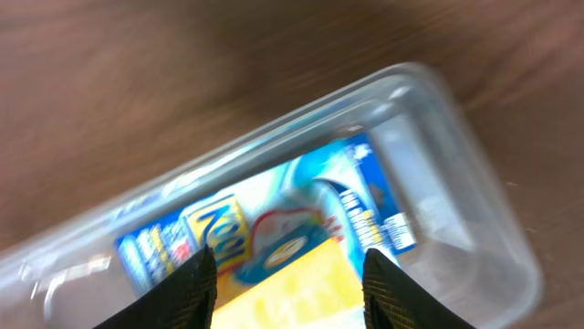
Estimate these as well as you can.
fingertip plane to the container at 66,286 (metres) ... 0.097
